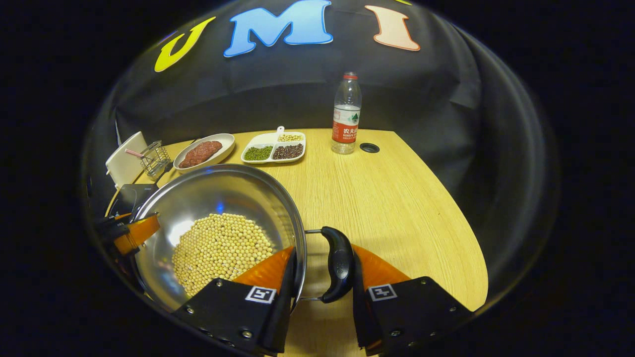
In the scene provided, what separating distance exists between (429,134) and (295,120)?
0.511 m

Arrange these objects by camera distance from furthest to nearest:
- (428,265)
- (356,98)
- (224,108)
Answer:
(224,108) > (356,98) > (428,265)

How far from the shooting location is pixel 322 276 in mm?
170

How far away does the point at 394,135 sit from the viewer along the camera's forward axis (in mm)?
494

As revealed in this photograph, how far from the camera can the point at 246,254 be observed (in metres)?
0.170

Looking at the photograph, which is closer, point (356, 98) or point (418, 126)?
point (356, 98)

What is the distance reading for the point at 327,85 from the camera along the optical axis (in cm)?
40.3

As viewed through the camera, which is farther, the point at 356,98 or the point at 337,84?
the point at 337,84

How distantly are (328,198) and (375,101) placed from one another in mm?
404

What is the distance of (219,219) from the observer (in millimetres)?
208

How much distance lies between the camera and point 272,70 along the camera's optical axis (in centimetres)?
35.6

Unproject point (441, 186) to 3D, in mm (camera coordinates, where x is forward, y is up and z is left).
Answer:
(299, -10, -294)

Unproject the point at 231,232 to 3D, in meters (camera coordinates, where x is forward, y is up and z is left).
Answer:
(0.192, -0.081, 0.125)

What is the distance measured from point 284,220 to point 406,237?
188mm

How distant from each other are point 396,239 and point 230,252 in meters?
0.238

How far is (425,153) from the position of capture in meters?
0.536

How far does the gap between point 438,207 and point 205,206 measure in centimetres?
43.3

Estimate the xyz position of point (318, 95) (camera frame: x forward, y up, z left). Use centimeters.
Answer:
(43.0, 30.9, 0.2)

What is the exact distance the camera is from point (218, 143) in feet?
1.393

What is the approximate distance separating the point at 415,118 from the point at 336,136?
0.355 meters

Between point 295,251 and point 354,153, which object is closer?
point 295,251

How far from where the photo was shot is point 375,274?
0.279 feet

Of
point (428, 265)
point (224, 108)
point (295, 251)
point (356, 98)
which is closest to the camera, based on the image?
point (295, 251)
